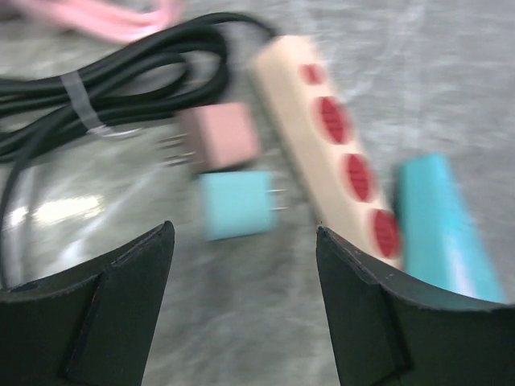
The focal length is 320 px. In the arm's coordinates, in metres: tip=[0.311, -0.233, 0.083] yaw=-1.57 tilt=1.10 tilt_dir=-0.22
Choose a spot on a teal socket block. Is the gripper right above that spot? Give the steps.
Teal socket block: pixel (446, 256)
Where the gripper would land: (216, 236)
Offset right in the picture ≈ 0.148 m
Offset up in the picture ≈ -0.012 m
Picture right, in the arm's axes = (cos(yaw), sin(yaw)) = (cos(-1.57), sin(-1.57)) = (0.001, -1.000)
Picture up, in the arm's axes = (-sin(yaw), cos(yaw)) = (1.000, 0.001)
Move = offset right * picture right + offset up * picture up = 0.148 * (0.001, -1.000) + (-0.012) * (1.000, 0.001) = (-0.012, -0.148) m
Goal = tip + move = (0.311, -0.233) + (-0.012, -0.148) = (0.299, -0.381) m
Distance to move = sqrt((-0.012)^2 + (-0.148)^2) = 0.148 m
Lined up (within 0.02 m)? 0.148 >= 0.02, so no
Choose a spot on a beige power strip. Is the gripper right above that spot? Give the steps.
Beige power strip: pixel (288, 74)
Where the gripper would land: (216, 236)
Offset right in the picture ≈ 0.041 m
Offset up in the picture ≈ 0.108 m
Picture right, in the arm's axes = (cos(yaw), sin(yaw)) = (cos(-1.57), sin(-1.57)) = (0.001, -1.000)
Picture up, in the arm's axes = (-sin(yaw), cos(yaw)) = (1.000, 0.001)
Move = offset right * picture right + offset up * picture up = 0.041 * (0.001, -1.000) + 0.108 * (1.000, 0.001) = (0.108, -0.041) m
Goal = tip + move = (0.311, -0.233) + (0.108, -0.041) = (0.419, -0.274) m
Distance to move = sqrt(0.108^2 + (-0.041)^2) = 0.116 m
Lined up (within 0.02 m)? 0.116 >= 0.02, so no
